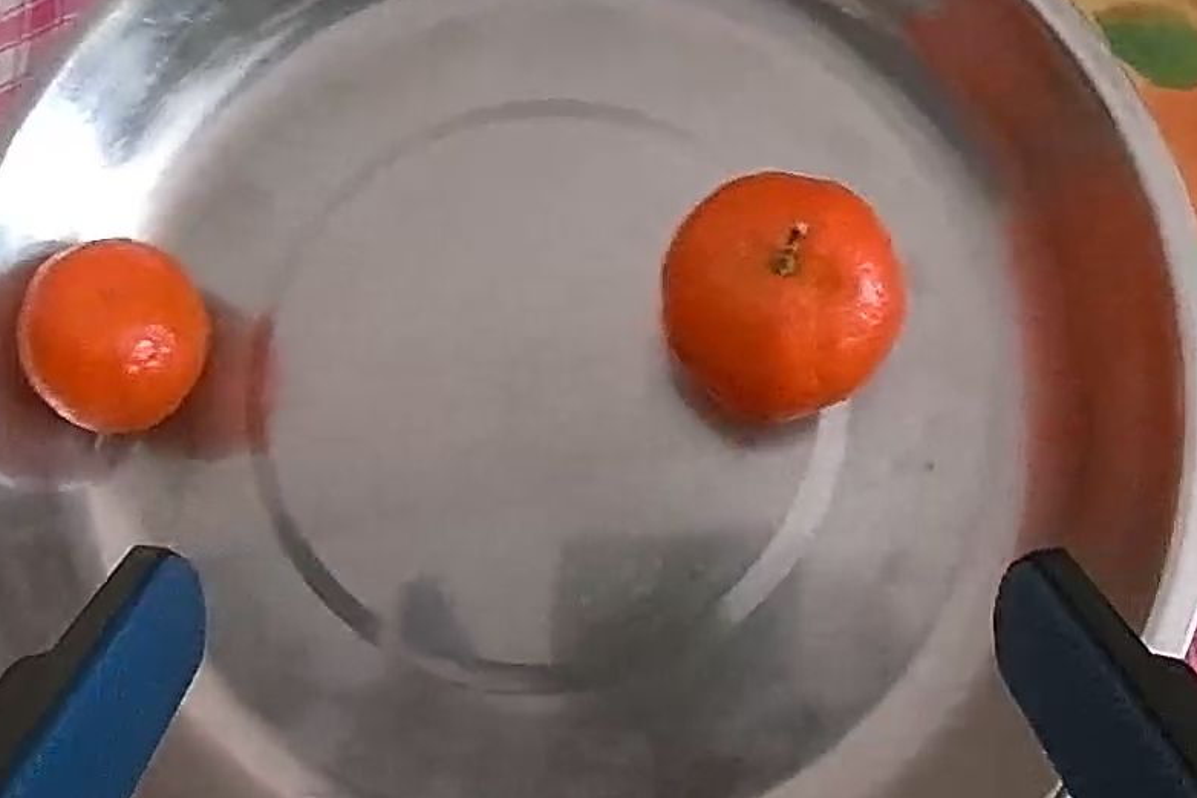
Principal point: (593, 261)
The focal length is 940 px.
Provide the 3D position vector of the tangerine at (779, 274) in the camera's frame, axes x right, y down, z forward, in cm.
[2.8, -0.2, 14.0]

